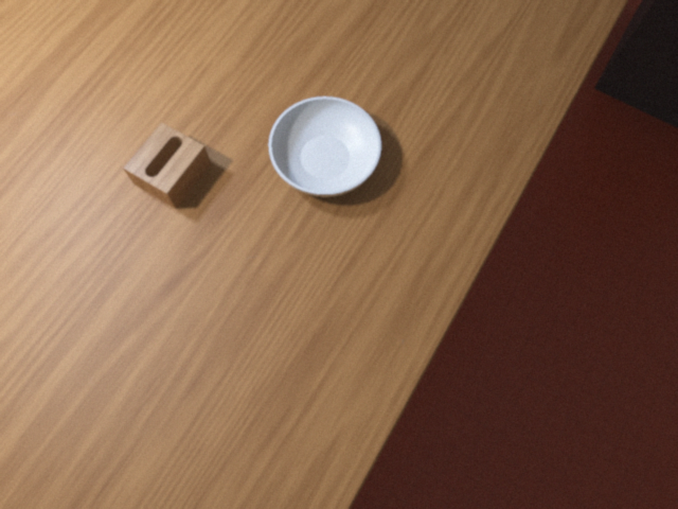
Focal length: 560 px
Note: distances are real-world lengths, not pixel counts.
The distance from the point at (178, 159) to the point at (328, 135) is 16.2 cm.
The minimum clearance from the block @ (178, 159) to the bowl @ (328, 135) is 6.4 cm.
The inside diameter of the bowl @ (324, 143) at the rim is 11.0 cm.
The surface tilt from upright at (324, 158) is 90 degrees.
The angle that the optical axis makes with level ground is 70 degrees.
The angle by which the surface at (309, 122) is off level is 31 degrees.
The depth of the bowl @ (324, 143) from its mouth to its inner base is 2.6 cm.
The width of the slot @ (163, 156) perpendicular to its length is 1.5 cm.
